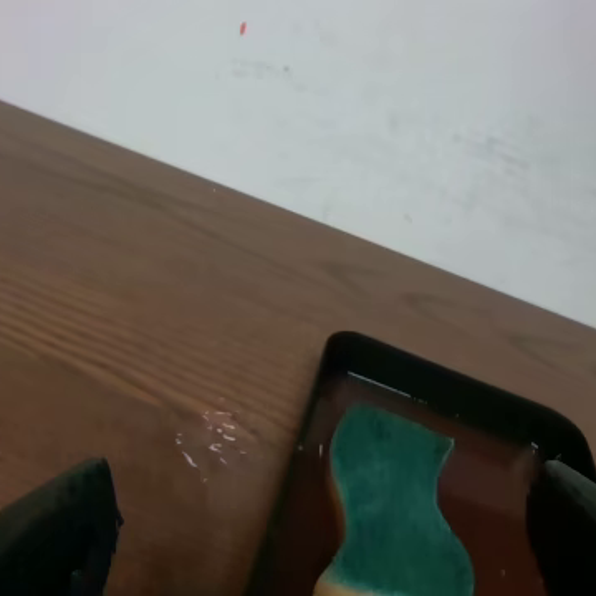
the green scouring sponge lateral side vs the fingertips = right
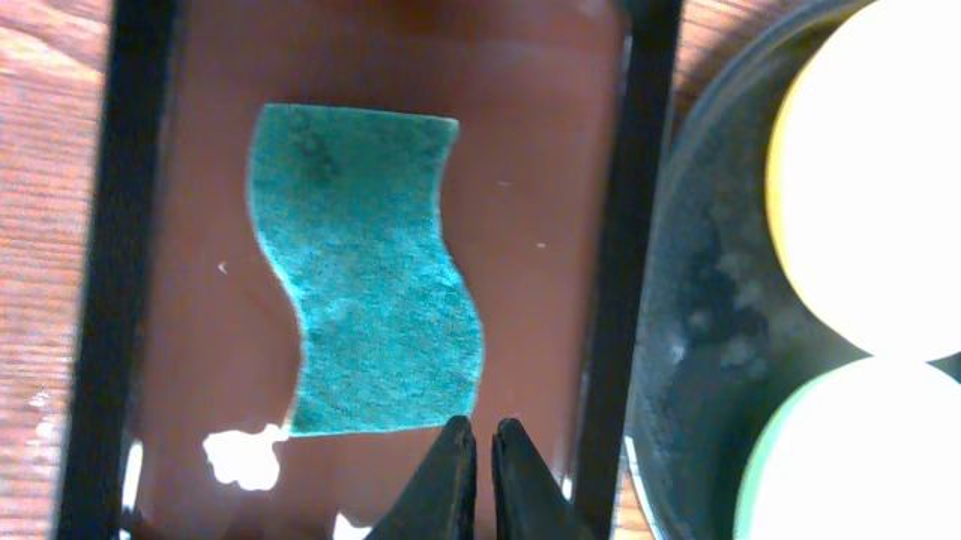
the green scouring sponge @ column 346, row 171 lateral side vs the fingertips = left
